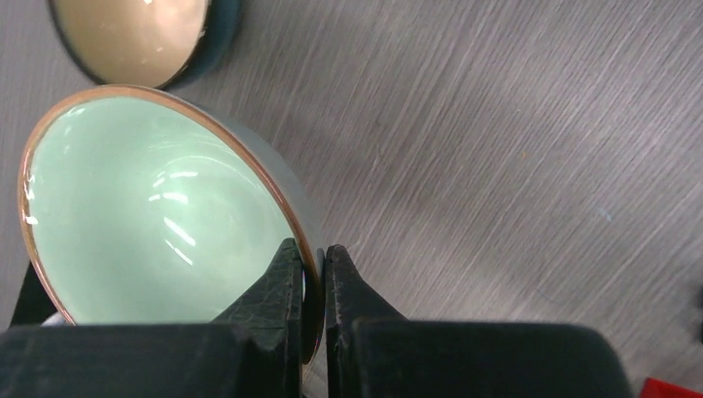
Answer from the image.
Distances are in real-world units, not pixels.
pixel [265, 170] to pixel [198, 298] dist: 3.4 inches
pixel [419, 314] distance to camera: 11.3 inches
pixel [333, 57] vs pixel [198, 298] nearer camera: pixel [198, 298]
